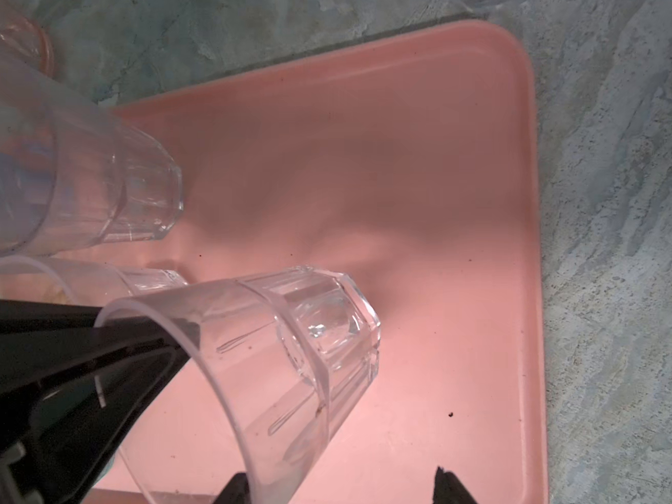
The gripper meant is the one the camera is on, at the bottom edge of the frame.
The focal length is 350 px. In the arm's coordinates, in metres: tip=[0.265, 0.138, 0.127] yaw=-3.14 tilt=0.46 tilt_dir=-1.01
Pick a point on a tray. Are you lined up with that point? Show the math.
Tray: at (356, 159)
Going straight down, the gripper lands at: (387, 367)
Offset right in the image ≈ -0.019 m
Offset up in the image ≈ 0.116 m
Image right, in the arm's axes = (cos(yaw), sin(yaw)) = (cos(-3.14), sin(-3.14)) = (-1.000, -0.002)
Image up, in the arm's axes = (-sin(yaw), cos(yaw)) = (0.002, -1.000)
Move = offset right * image right + offset up * image up = -0.019 * (-1.000, -0.002) + 0.116 * (0.002, -1.000) = (0.019, -0.116) m
Target = tip + move = (0.265, 0.138) + (0.019, -0.116) = (0.284, 0.022) m
Length of the move = sqrt(0.019^2 + (-0.116)^2) = 0.118 m
Lined up (within 0.02 m)? 0.118 >= 0.02, so no
